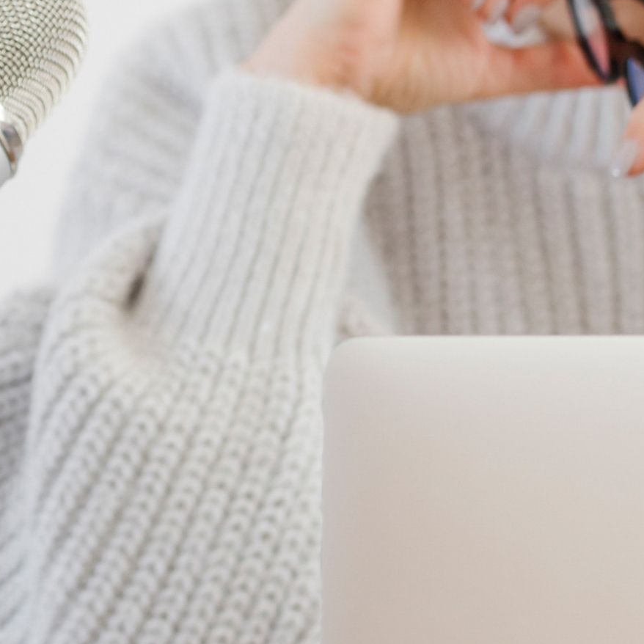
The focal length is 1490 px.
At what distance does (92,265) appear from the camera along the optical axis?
816 millimetres

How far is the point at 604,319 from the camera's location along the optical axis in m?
1.04

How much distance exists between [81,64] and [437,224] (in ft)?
1.89

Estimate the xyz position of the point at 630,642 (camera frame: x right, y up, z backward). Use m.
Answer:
(0.07, -0.07, -0.34)

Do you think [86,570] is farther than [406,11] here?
No

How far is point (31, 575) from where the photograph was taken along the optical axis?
759 millimetres

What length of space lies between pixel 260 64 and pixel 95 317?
20 cm

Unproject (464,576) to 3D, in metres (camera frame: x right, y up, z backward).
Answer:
(0.03, -0.06, -0.34)

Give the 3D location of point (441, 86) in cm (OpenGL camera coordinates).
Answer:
(7, 14, -91)

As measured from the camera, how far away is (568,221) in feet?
3.46

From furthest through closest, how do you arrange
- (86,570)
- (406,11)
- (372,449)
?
(406,11)
(86,570)
(372,449)

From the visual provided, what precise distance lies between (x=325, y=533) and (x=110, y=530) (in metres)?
0.40

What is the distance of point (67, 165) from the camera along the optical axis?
6.15ft

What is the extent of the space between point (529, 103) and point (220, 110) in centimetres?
31

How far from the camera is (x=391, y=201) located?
1.06m

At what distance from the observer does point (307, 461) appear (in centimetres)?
76

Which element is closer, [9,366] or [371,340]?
[371,340]

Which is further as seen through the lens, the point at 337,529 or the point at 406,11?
the point at 406,11

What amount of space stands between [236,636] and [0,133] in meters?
0.34

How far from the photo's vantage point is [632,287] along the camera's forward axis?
1.03m

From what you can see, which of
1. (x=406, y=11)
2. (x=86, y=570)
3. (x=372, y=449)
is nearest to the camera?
(x=372, y=449)

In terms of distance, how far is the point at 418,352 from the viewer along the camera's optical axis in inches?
13.9

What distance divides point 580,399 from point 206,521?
42cm
